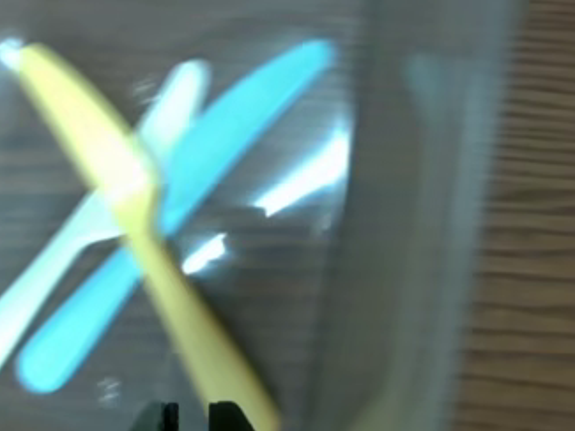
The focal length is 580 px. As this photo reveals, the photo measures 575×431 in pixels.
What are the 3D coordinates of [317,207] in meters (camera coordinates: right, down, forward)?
(0.011, -0.003, 0.229)

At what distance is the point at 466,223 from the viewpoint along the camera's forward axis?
0.762 feet

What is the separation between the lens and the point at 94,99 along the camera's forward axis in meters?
0.210

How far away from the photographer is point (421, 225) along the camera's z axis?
9.10 inches

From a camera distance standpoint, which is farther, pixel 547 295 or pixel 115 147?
pixel 547 295

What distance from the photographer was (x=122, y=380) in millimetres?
227

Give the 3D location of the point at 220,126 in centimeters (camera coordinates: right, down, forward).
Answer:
(-2.6, -3.4, 21.9)

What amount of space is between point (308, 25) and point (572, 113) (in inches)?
4.03

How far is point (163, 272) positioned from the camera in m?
0.219

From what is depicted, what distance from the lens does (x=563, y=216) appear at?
23.4 centimetres

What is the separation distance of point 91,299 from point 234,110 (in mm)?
93

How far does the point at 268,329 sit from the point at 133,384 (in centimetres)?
6.0

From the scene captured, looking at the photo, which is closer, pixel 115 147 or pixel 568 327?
pixel 115 147

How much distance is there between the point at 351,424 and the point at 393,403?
1.8 cm

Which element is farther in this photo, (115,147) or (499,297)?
(499,297)

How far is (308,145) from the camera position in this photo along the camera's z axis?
228 millimetres

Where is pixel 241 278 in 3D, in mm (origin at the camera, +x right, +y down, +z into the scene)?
(-19, 25, 228)

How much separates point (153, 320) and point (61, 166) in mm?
73

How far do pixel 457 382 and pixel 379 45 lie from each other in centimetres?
13.3

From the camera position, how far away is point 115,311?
0.224 metres

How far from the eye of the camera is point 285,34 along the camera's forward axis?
22.5cm
